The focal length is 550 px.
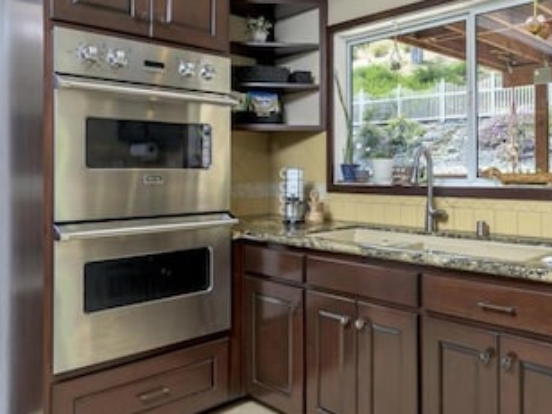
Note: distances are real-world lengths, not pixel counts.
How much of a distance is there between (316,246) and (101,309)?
0.90 m

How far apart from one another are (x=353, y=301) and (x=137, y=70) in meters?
1.34

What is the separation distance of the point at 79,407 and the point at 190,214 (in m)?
0.87

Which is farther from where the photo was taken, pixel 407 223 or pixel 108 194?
pixel 407 223

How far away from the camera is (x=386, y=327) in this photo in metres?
2.11

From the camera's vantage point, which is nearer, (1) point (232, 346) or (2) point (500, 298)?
(2) point (500, 298)

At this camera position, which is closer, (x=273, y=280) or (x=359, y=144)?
(x=273, y=280)

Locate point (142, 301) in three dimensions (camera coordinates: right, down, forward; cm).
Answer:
(-55, 39, 256)

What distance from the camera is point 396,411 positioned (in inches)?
82.5

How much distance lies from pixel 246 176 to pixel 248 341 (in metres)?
1.13

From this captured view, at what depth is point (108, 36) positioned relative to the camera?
2.36m

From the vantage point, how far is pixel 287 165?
11.8 ft

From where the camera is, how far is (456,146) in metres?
2.68

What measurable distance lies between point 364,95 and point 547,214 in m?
1.35

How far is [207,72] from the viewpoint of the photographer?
2.65 meters

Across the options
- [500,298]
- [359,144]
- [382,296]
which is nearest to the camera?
[500,298]

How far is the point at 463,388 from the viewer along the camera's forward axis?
1.86 meters

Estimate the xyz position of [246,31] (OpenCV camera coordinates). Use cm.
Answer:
(-17, -109, 339)

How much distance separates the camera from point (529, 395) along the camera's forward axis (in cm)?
166

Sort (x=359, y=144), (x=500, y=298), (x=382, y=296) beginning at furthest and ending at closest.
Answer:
(x=359, y=144) → (x=382, y=296) → (x=500, y=298)

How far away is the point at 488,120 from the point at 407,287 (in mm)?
1025

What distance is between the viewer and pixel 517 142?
2.39 meters

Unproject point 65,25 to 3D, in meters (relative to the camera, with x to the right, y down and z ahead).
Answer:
(-0.80, -0.72, 2.25)
